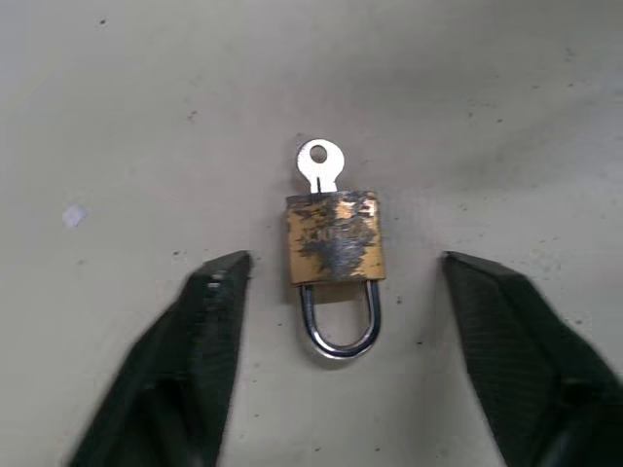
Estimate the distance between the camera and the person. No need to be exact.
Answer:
Person not found
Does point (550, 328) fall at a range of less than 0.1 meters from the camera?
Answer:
Yes
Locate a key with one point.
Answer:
(319, 165)
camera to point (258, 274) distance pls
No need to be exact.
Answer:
0.10 meters
